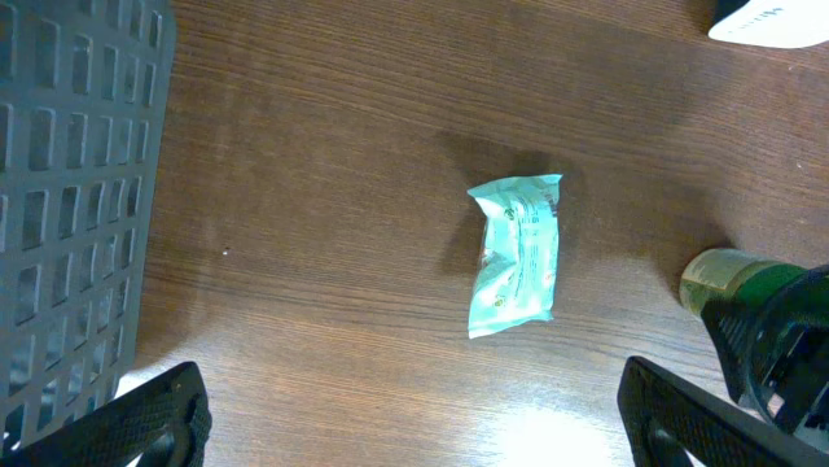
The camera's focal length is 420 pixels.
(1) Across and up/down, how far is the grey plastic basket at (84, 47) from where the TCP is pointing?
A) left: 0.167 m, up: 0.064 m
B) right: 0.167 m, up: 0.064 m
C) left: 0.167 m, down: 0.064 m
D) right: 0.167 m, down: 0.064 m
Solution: A
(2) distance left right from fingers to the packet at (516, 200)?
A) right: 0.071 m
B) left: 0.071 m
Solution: A
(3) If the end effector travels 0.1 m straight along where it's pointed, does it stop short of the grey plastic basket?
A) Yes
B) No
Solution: A
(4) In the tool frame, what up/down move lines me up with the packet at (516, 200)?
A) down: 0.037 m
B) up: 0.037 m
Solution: A
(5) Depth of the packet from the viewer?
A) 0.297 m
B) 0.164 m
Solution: A
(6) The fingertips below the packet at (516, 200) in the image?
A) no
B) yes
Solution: B
